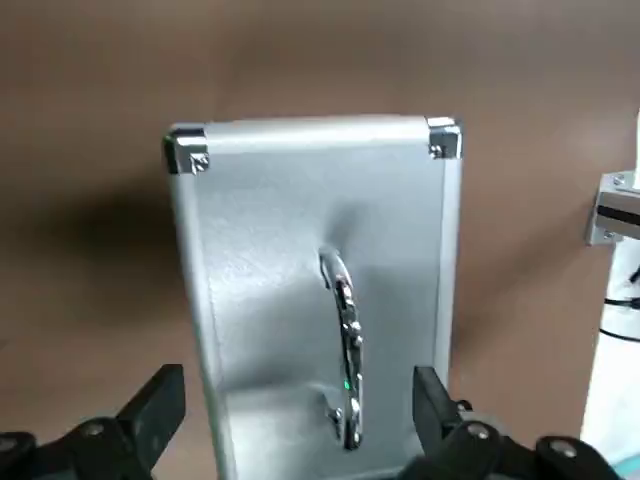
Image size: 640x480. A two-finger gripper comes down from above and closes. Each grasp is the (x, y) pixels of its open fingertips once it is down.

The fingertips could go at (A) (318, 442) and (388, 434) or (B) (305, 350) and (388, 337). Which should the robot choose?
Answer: B

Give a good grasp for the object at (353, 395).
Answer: [[321, 366], [376, 356]]

